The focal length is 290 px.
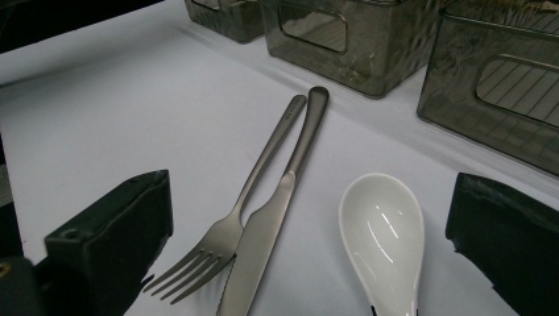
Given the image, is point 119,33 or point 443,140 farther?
point 119,33

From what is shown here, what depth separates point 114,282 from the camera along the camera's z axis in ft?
0.212

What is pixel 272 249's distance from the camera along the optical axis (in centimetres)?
15.7

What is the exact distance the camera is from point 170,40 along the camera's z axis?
0.394 m

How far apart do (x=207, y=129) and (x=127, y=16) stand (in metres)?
0.401

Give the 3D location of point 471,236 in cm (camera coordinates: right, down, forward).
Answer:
(5.3, 2.1, 7.8)

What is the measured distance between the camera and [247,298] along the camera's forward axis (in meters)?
0.140

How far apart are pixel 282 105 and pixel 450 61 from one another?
0.127m

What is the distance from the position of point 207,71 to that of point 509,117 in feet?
0.885

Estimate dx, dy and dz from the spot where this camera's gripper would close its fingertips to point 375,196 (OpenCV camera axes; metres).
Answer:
(0.043, 0.015, 0.043)

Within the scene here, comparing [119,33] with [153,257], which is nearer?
[153,257]

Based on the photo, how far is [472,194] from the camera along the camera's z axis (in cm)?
7.5

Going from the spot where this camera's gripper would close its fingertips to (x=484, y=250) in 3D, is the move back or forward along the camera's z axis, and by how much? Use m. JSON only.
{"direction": "back", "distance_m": 0.038}

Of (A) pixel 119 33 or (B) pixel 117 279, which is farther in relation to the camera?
(A) pixel 119 33

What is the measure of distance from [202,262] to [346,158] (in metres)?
0.113

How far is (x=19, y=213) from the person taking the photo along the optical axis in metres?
0.204

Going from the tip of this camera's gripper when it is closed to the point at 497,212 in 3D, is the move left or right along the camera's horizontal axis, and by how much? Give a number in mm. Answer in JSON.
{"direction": "right", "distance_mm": 44}

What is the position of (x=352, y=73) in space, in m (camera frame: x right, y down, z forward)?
(0.062, -0.071, 0.240)

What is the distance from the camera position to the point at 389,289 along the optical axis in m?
0.131

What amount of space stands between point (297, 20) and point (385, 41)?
0.098 meters

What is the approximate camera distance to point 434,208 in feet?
0.530

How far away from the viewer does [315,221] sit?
0.545 feet

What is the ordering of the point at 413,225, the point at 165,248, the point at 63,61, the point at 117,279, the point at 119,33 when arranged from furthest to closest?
1. the point at 119,33
2. the point at 63,61
3. the point at 165,248
4. the point at 413,225
5. the point at 117,279

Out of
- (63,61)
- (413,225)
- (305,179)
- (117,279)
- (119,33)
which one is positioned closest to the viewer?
(117,279)

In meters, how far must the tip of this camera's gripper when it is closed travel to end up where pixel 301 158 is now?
0.087

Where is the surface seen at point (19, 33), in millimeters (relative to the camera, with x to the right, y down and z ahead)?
(-420, -201, 461)

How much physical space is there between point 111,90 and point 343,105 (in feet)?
0.834
